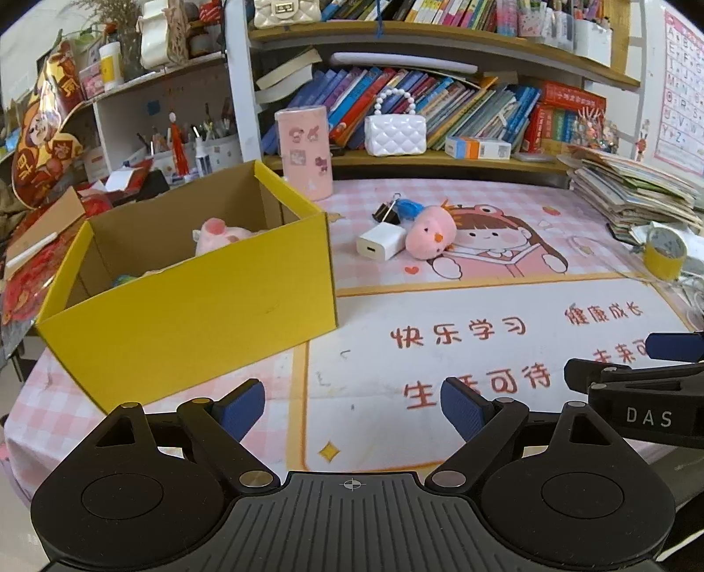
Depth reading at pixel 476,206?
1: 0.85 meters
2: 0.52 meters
2
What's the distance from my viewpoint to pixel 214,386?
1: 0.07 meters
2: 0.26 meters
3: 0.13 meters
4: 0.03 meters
2
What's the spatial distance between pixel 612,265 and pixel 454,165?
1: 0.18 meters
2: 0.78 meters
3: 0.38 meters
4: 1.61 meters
3
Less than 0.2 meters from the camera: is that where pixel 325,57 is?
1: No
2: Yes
1
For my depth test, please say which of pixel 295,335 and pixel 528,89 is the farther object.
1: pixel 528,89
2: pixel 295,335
1
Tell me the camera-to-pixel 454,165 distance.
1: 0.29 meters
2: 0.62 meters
2
